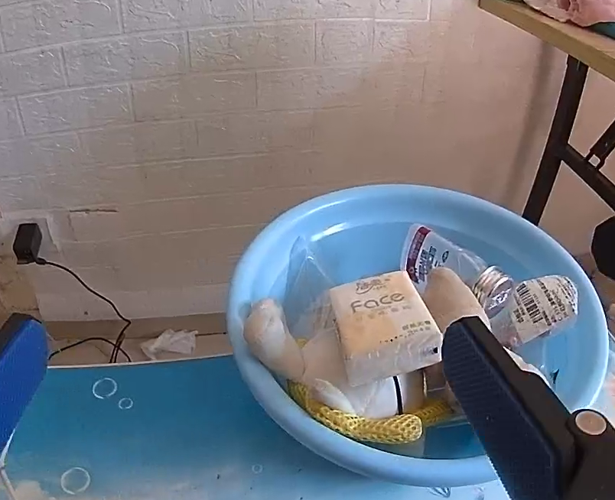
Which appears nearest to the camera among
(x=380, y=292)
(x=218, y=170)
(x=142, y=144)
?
(x=380, y=292)

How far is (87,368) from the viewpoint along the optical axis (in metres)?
0.340

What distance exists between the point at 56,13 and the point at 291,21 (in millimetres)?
359

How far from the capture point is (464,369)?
0.341 feet

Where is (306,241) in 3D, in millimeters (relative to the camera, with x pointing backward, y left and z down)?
(-357, 1, -7)

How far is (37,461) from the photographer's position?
0.268 meters

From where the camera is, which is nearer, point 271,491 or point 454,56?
point 271,491

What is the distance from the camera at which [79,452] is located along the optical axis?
0.281 m

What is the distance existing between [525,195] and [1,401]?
1086mm

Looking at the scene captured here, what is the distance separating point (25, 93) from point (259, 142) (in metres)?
0.403

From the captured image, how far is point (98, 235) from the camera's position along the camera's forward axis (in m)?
0.827

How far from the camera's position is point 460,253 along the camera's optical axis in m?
0.293

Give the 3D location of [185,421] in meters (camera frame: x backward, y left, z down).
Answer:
(-0.314, 0.083, 0.126)

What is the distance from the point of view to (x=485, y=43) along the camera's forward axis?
73.3 centimetres

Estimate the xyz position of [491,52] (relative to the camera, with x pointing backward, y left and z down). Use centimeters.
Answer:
(-74.7, -34.3, -34.0)

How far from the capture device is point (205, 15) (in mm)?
613

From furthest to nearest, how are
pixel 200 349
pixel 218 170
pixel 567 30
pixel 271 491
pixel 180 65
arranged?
pixel 200 349 > pixel 218 170 > pixel 180 65 > pixel 567 30 > pixel 271 491

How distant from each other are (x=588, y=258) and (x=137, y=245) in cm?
121.2

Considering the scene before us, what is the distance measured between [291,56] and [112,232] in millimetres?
462

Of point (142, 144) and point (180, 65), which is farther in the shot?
point (142, 144)

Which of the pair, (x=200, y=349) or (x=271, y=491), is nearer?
(x=271, y=491)

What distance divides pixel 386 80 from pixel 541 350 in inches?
23.01

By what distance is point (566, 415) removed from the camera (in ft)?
0.249
